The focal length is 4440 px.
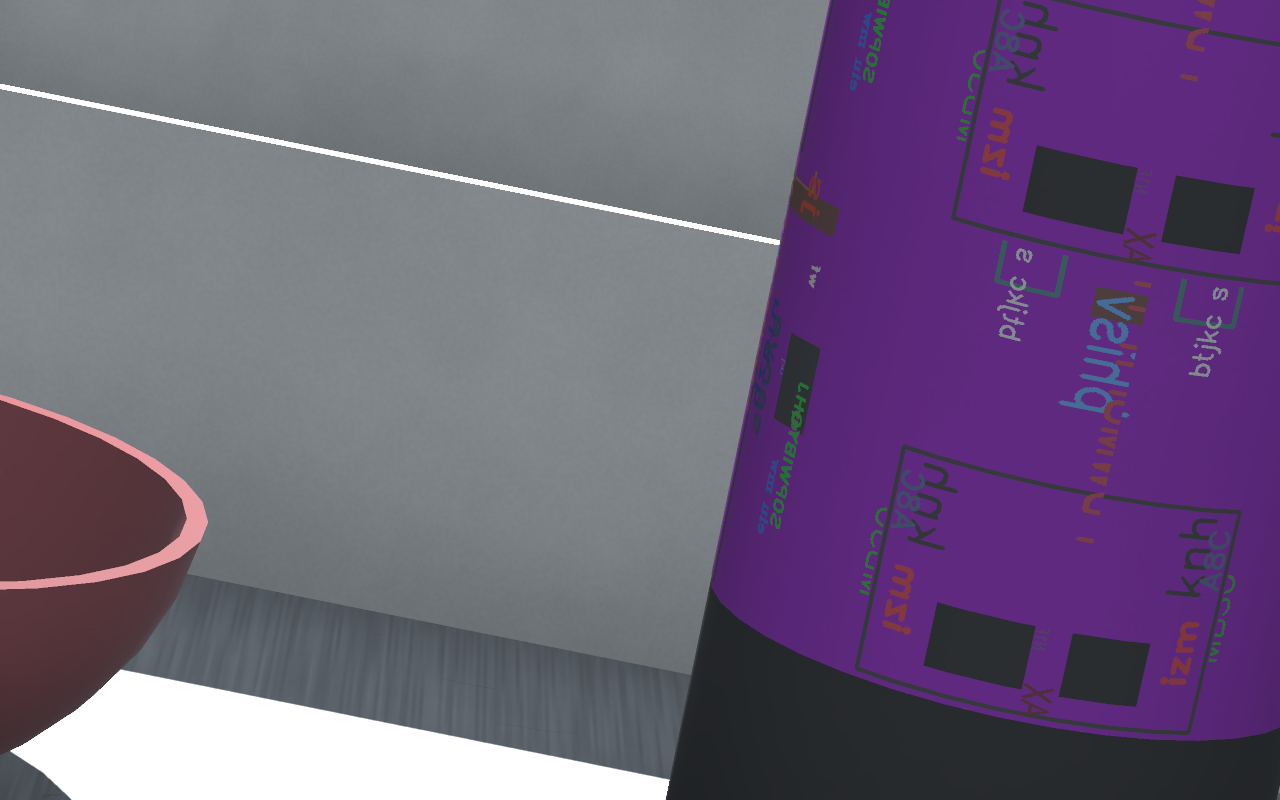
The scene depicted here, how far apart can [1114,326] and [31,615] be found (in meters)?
0.149

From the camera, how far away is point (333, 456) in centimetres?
74.2

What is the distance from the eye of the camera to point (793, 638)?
62.2 cm

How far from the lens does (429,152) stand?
44.54 inches

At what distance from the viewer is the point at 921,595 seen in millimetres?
609

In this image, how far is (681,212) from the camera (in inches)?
44.56

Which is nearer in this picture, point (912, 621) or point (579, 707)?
point (912, 621)

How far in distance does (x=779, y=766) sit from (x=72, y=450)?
0.117 metres

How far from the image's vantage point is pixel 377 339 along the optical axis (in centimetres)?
73.8

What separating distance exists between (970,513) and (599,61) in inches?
20.96

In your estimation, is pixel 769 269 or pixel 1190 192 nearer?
pixel 1190 192

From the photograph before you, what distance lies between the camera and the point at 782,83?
1.124 metres

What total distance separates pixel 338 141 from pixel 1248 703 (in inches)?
21.49

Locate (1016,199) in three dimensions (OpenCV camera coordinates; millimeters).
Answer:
(51, -27, 597)

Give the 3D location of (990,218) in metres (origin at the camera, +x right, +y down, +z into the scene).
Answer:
(0.047, -0.024, 0.598)

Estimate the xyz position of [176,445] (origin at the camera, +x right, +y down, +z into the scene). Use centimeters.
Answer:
(-7.8, 0.8, 74.3)

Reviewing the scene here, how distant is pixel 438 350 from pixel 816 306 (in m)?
0.131

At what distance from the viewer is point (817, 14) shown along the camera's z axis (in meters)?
1.120

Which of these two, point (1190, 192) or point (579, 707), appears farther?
point (579, 707)

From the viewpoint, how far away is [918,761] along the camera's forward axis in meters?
0.613

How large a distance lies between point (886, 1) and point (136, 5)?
21.41 inches
